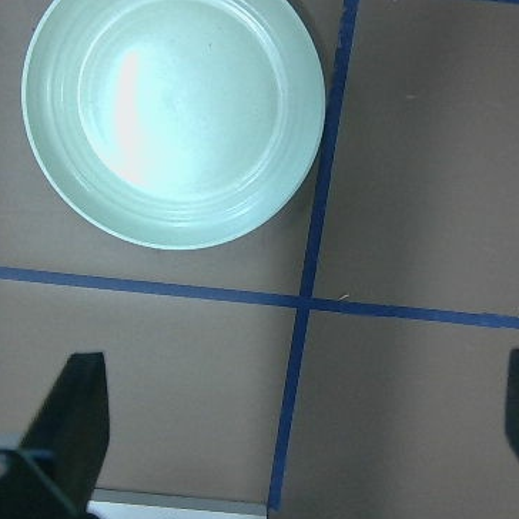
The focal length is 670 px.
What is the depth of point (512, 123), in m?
0.463
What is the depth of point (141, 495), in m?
0.560
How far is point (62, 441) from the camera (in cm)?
11.3
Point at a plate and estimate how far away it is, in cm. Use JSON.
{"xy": [176, 93], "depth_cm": 44.9}
